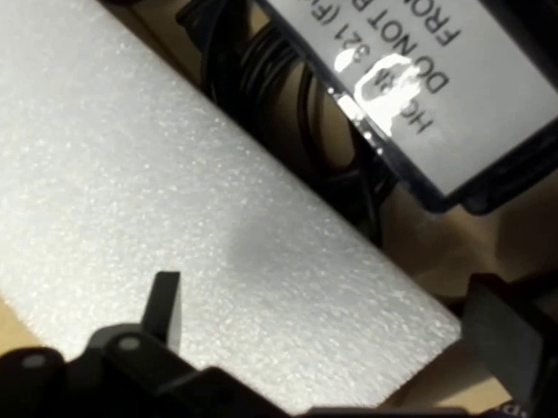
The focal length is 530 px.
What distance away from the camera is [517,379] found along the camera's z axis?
0.138 metres

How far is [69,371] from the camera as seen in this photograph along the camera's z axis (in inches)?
4.20

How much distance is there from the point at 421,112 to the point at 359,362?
0.080m

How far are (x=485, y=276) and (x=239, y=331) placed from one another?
8.1 cm

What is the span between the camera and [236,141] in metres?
0.186

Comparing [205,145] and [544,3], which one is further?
[205,145]

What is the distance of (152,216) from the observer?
197 mm

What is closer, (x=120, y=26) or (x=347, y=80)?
(x=347, y=80)

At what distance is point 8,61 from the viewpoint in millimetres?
217

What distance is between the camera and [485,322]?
0.155 meters

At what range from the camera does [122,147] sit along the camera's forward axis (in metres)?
0.200

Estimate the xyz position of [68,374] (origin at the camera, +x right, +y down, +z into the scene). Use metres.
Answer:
(-0.044, 0.035, 0.106)

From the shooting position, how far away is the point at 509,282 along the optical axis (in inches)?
7.52

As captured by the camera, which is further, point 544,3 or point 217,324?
point 217,324

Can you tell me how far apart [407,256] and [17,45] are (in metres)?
0.180

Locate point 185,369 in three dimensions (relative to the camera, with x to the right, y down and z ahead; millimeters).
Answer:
(-19, 32, 104)

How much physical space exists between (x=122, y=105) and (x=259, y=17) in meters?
0.064

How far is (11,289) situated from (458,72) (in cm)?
19.3

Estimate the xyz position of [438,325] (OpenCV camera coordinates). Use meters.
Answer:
(0.048, 0.036, 0.167)

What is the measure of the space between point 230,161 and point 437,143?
2.68 inches

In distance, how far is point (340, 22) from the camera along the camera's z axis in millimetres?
158
